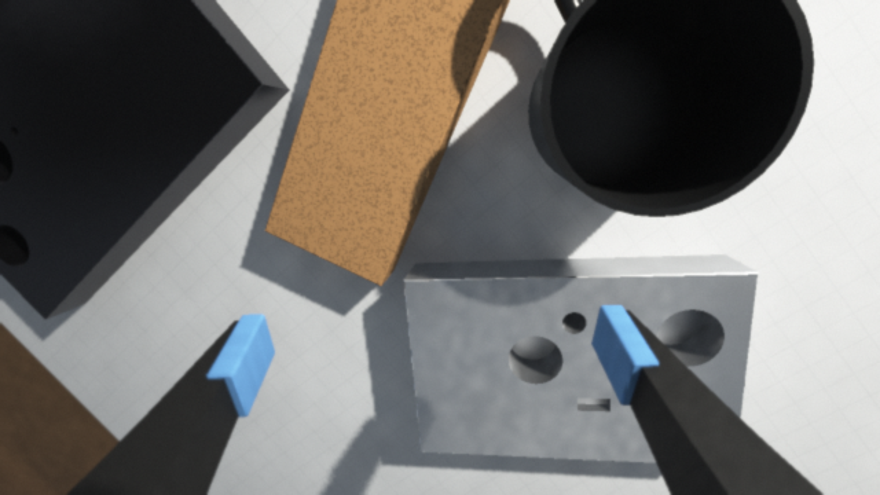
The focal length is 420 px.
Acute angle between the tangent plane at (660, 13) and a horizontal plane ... 90 degrees
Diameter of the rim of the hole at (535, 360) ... 27 mm
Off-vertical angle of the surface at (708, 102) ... 0 degrees
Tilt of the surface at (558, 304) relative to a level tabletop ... 0 degrees
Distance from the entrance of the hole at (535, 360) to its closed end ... 25 mm
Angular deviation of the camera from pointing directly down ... 17 degrees
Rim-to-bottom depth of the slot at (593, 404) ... 6 mm
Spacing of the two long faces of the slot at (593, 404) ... 7 mm
